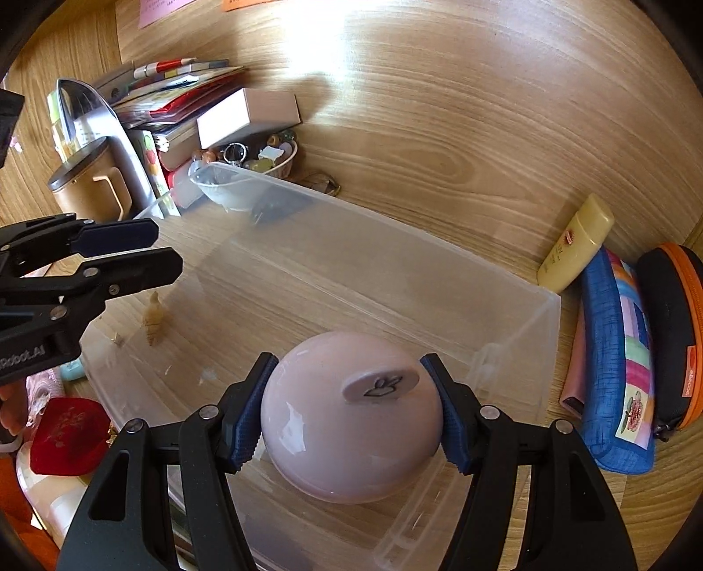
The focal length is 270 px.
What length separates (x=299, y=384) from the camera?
0.078 meters

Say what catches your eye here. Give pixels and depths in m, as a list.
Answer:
- pink jar (352, 417): 0.069 m

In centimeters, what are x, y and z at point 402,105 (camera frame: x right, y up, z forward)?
(4.7, 15.9, 18.8)

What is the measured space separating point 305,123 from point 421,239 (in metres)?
0.195

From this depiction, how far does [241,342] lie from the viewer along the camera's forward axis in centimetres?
17.6

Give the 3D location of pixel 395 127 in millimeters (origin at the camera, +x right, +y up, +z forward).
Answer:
(43, 146, 207)

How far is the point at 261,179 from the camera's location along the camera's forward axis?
163 mm

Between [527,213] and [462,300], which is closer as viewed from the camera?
[462,300]

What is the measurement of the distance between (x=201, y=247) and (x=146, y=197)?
11.4 centimetres

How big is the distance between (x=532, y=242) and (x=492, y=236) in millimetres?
45

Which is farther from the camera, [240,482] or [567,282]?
[567,282]

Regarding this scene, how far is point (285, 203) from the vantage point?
170mm

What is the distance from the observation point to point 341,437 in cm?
6.6

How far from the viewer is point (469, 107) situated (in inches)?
6.50

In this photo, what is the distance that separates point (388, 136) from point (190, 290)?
0.219 meters

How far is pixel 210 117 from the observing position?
0.603 feet

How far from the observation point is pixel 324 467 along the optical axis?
0.064 metres

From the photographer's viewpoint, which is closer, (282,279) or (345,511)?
(345,511)
